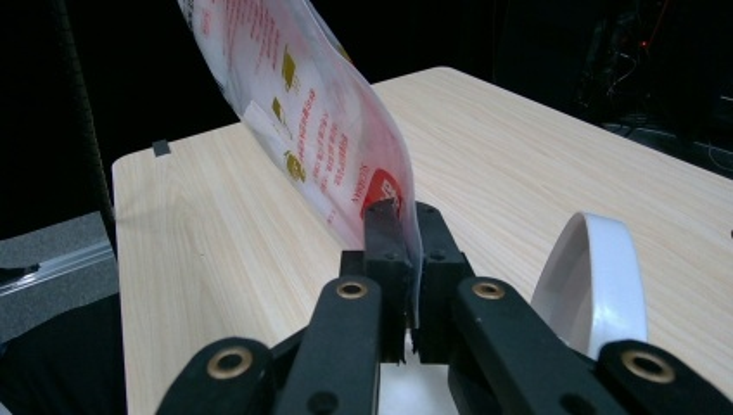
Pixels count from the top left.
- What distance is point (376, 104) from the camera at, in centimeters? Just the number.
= 9.7
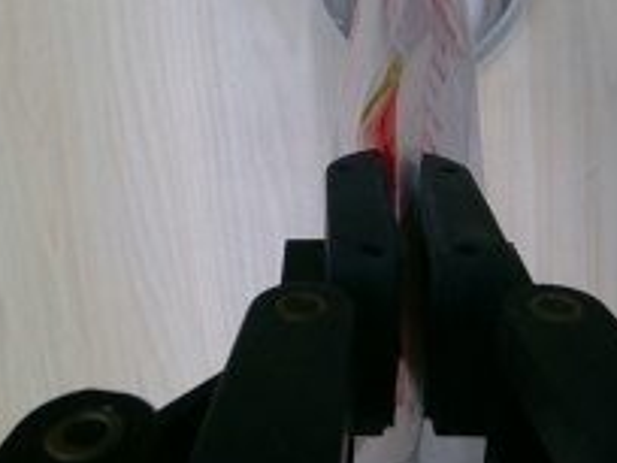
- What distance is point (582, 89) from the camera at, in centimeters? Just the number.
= 33.9
